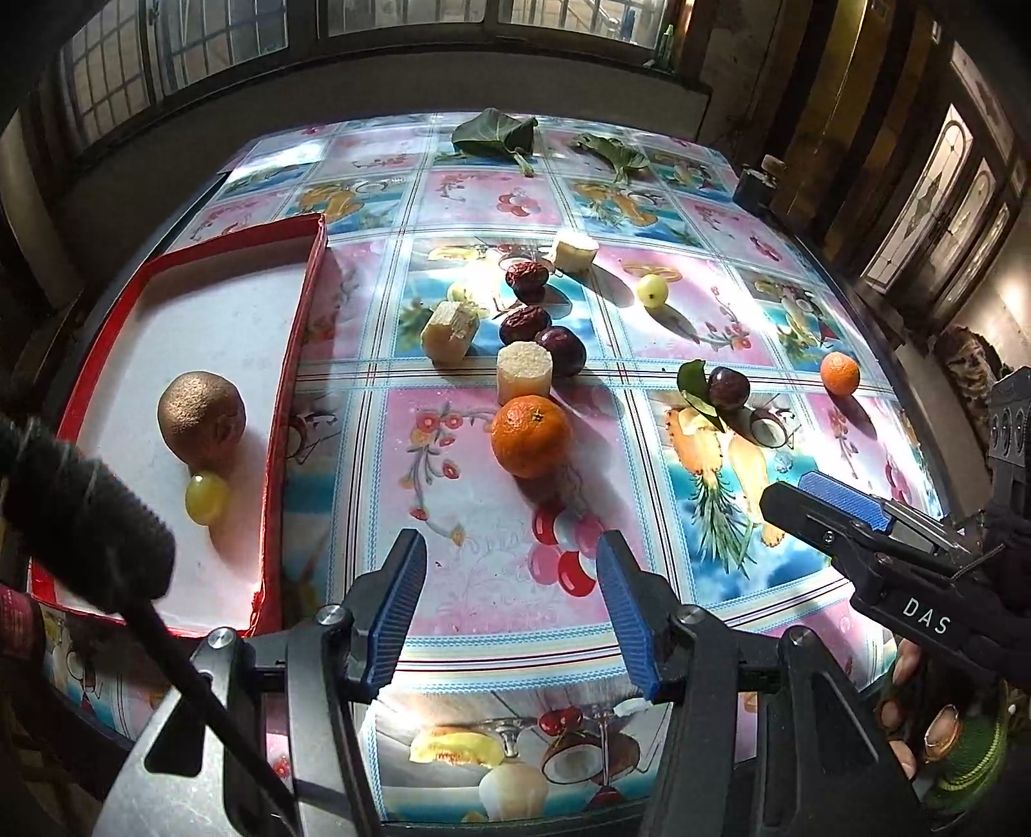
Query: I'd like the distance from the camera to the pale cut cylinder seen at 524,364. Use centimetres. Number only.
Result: 18.8
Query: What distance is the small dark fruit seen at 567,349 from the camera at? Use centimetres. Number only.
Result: 20.5
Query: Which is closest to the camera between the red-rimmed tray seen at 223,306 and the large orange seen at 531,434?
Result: large orange
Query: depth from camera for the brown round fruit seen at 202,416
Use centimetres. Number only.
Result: 14.2
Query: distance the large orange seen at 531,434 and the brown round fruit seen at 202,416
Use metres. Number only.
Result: 0.153
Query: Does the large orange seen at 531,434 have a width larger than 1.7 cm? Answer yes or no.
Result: yes
